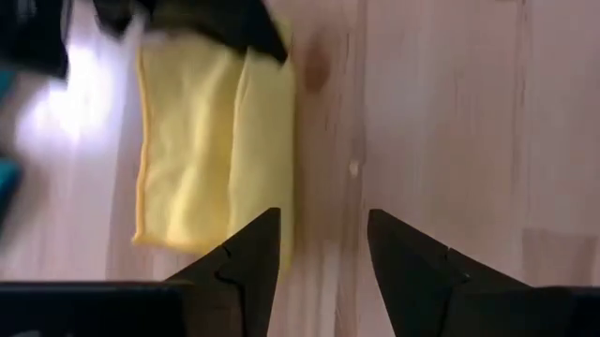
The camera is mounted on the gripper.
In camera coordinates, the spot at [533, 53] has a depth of 15.6 cm.
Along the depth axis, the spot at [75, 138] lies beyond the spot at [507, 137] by 8.1 cm.
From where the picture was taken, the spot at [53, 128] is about 24.4 cm away.
